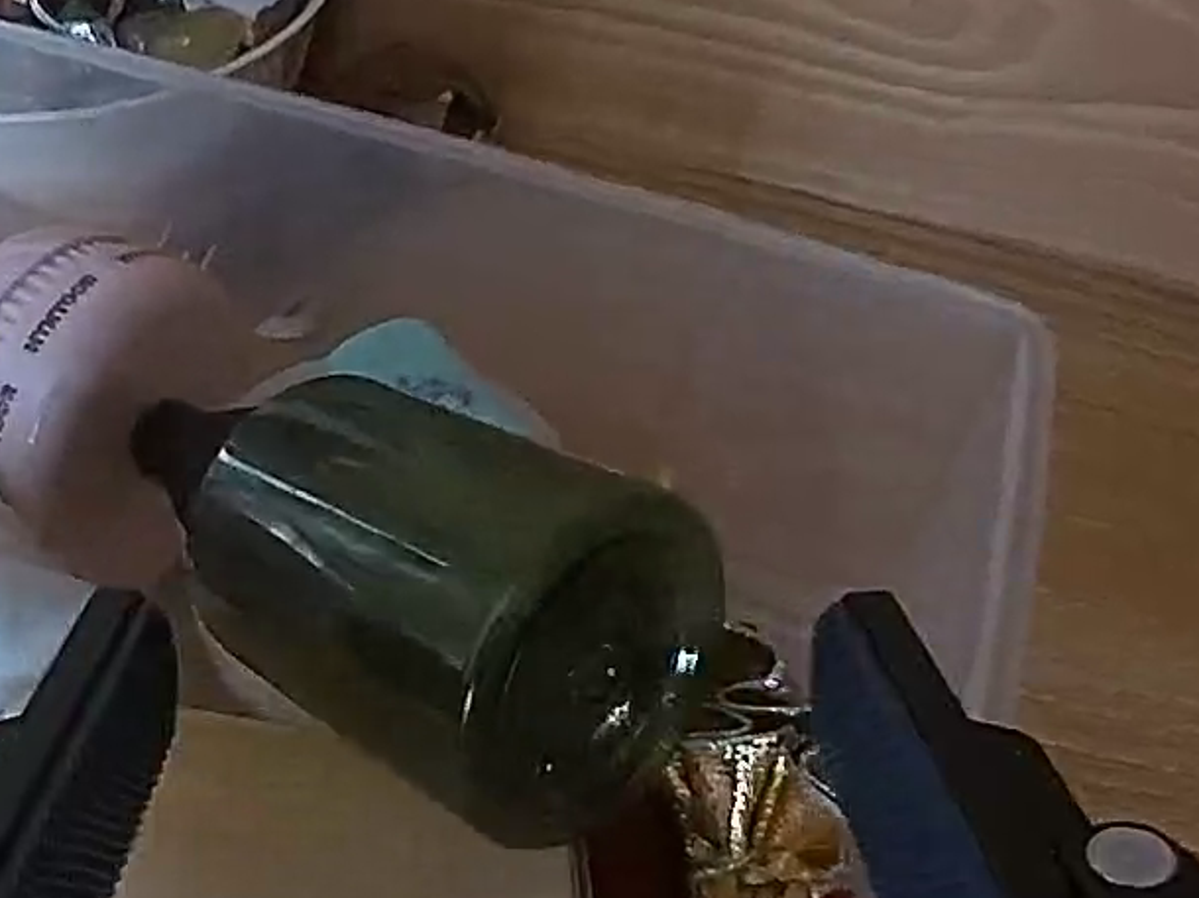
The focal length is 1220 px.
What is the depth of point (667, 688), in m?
0.13
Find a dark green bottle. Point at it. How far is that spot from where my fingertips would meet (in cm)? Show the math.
Where the fingertips would meet: at (499, 652), depth ≈ 12.9 cm
Dark green bottle: at (500, 610), depth ≈ 11.1 cm
Forward = object depth − fingertip depth = 11.1 − 12.9 = -1.8 cm
Right of the fingertips ≈ 0.0 cm
Down from the fingertips ≈ -0.9 cm
Distance = √(forward² + right² + down²) = √((-1.8)² + 0.0² + (-0.9)²) = 2.0 cm
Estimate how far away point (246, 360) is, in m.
0.19
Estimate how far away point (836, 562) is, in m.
0.21
